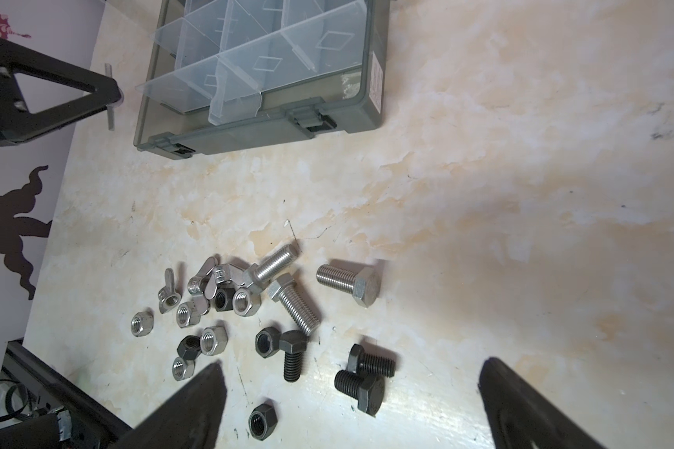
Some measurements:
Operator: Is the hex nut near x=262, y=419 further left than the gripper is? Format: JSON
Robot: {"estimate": true}
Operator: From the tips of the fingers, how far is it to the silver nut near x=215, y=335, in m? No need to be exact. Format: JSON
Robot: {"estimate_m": 0.22}
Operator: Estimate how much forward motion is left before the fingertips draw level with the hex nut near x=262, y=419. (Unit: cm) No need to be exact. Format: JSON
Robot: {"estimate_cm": 7}
